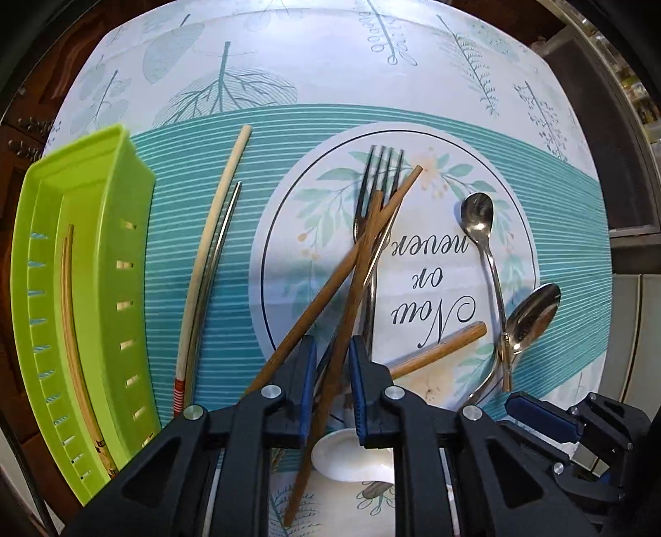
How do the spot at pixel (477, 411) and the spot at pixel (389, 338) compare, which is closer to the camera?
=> spot at pixel (477, 411)
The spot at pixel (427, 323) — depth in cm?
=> 13.5
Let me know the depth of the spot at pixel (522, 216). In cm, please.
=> 14.5
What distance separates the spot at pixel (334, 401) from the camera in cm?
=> 12.9
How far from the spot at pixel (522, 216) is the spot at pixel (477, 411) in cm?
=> 15.5
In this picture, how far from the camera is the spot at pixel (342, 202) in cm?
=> 12.9
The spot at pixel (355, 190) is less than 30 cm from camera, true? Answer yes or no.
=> yes
